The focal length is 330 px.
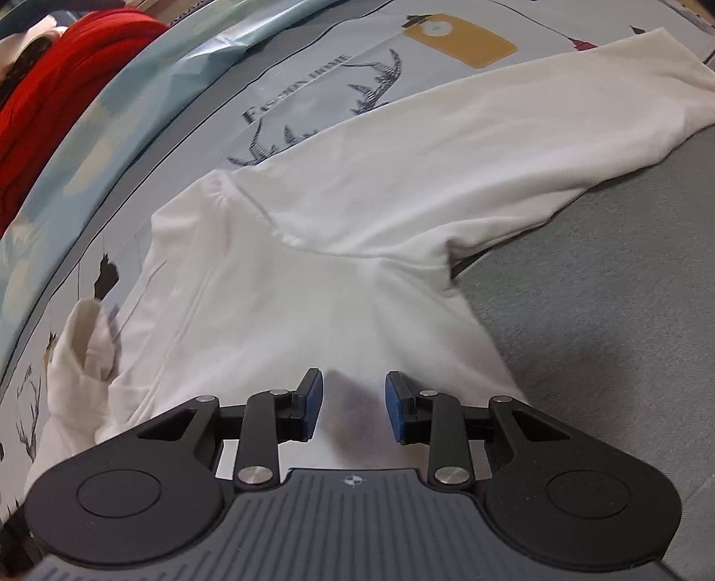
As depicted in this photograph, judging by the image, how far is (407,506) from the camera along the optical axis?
5.0 centimetres

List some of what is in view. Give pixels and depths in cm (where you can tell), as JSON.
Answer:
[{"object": "light blue cloth", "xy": [133, 80], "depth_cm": 38.6}, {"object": "small white long-sleeved shirt", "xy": [339, 250], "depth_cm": 21.3}, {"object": "red garment", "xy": [53, 72]}, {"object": "sheet", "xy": [312, 90], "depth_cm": 27.7}]

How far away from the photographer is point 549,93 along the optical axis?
0.20m

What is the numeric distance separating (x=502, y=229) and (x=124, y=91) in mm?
618

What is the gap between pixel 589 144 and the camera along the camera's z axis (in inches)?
6.87

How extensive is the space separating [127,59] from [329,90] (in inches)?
17.82

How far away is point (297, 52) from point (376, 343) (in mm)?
353

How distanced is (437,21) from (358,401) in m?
0.38

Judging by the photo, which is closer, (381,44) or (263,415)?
(263,415)

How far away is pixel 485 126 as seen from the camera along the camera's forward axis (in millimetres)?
205

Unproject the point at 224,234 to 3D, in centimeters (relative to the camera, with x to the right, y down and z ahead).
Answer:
(-10.6, -5.3, 25.4)

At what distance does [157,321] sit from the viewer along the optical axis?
255mm

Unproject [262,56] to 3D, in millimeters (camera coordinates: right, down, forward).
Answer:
(-121, -315, 337)

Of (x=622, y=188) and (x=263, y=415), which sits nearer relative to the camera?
(x=263, y=415)

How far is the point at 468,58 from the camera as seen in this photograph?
23.0 cm

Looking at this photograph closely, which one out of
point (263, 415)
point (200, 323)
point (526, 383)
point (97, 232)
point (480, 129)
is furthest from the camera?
point (97, 232)

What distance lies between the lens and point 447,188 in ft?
0.66

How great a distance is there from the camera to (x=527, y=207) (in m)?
0.18
